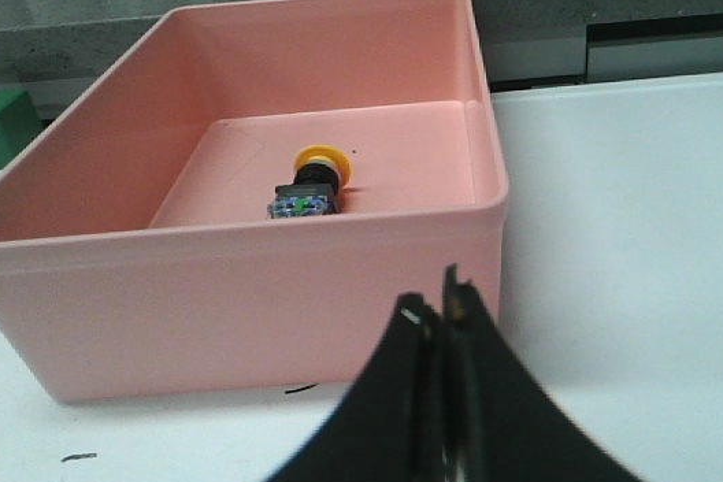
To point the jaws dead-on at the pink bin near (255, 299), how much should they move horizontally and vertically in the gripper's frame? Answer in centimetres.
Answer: Left 7.8 centimetres; down 8.7 centimetres
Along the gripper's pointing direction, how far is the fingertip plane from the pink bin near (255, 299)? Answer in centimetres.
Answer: About 15.2 centimetres
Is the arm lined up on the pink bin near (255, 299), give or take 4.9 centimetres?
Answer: No
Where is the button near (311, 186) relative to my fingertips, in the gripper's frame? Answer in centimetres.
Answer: Left 7.6 centimetres; down 9.1 centimetres; forward 28.2 centimetres
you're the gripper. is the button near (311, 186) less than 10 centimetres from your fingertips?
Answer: No
